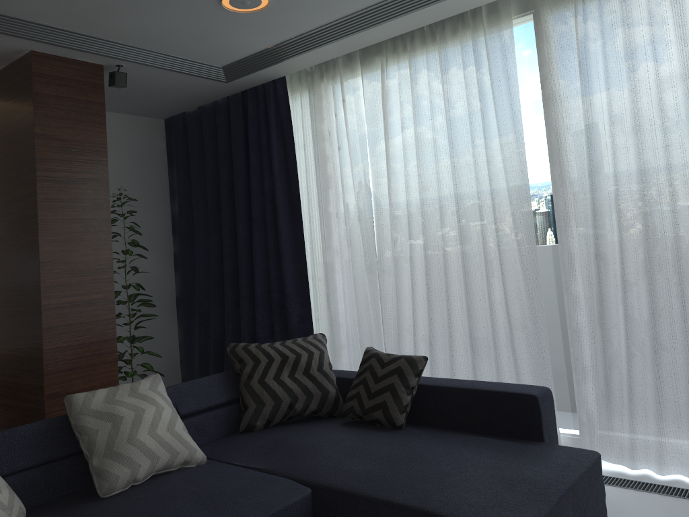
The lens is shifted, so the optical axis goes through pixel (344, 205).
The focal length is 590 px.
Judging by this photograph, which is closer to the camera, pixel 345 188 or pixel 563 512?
pixel 563 512

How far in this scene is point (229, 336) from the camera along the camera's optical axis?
189 inches

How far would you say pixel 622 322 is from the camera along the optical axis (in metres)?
2.99

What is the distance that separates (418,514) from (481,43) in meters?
2.57

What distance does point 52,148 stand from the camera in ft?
11.7

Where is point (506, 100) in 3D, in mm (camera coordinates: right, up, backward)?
(945, 609, -3455)

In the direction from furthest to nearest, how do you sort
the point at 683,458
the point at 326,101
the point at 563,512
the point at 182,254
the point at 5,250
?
1. the point at 182,254
2. the point at 326,101
3. the point at 5,250
4. the point at 683,458
5. the point at 563,512

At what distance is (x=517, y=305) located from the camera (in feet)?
11.1

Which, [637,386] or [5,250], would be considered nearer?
[637,386]

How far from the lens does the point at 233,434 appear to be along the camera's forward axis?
10.1 feet

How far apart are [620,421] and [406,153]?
1946mm

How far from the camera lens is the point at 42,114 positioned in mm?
3551

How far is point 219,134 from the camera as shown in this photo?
4.91 m

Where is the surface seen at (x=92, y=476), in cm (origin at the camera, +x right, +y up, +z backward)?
(-100, -107, -236)

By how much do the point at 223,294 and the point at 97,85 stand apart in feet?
6.46

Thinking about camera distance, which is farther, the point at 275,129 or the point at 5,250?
the point at 275,129

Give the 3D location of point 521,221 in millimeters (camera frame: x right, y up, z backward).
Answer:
(1006, -89, -3384)

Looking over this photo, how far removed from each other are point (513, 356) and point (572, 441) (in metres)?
0.54

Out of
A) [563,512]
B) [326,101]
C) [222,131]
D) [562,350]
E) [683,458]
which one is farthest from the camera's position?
[222,131]

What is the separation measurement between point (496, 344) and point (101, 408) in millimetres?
2126

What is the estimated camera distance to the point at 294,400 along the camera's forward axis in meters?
3.14

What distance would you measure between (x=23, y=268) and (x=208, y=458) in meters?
1.72

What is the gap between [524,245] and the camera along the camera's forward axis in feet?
11.0
